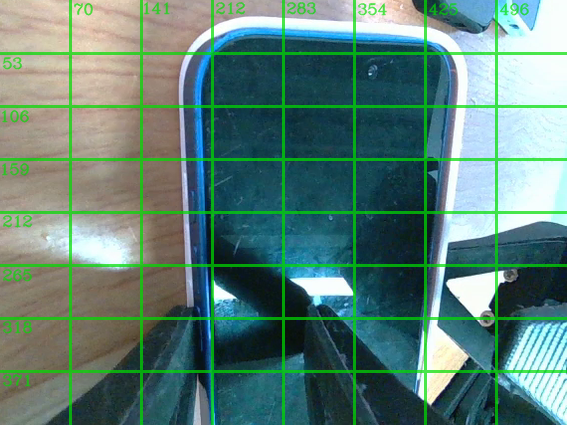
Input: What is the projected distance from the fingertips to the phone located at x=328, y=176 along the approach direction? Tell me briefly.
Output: Roughly 0.5 in ahead of the tips.
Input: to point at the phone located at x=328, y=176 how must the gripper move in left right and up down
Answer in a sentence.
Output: Move 0.7 in to the right and 1.4 in up to align with the phone located at x=328, y=176.
